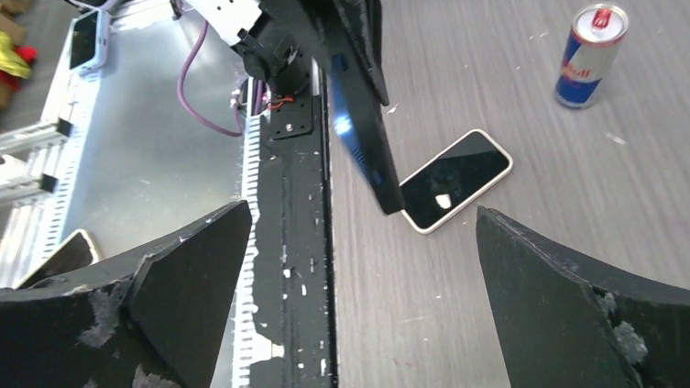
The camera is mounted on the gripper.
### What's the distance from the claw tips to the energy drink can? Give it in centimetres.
Approximately 39.2 cm

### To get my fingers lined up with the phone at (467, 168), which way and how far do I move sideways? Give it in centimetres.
13.0 cm to the right

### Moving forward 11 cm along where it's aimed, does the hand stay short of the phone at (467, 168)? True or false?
True

